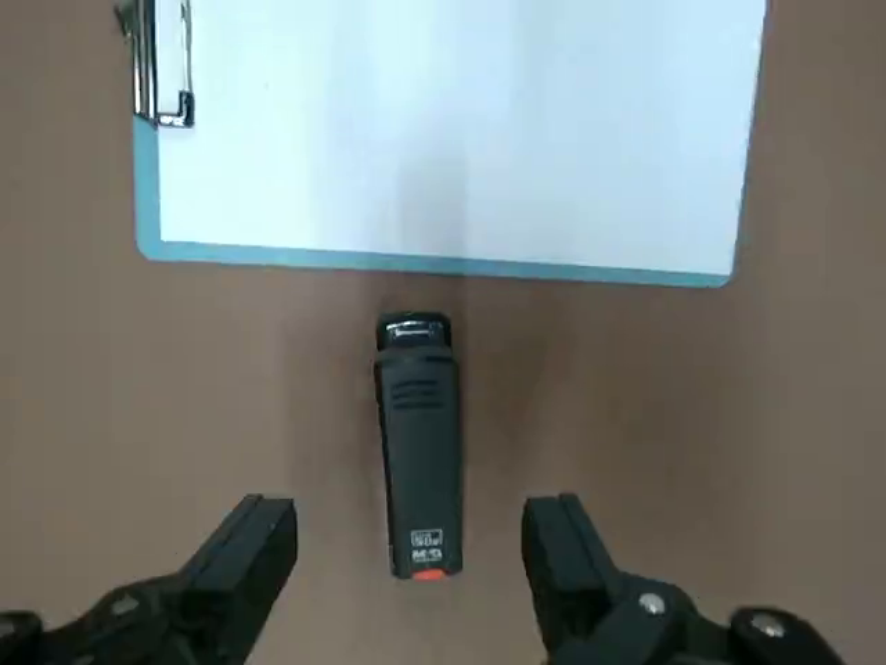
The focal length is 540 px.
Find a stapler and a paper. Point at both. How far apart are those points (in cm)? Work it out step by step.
Stapler: at (417, 444), depth ≈ 21.3 cm
Paper: at (450, 125), depth ≈ 26.6 cm
Gap across the image ≈ 14.9 cm
Depth gap = 26.6 − 21.3 = 5.3 cm
Straight-line distance = √(gap across the image² + depth gap²) = √(14.9² + 5.3²) = 15.8 cm
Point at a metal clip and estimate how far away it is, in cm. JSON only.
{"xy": [161, 63], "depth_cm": 24.9}
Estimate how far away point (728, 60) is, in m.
0.273
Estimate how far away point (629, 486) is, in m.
0.306
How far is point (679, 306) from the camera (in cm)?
29.2
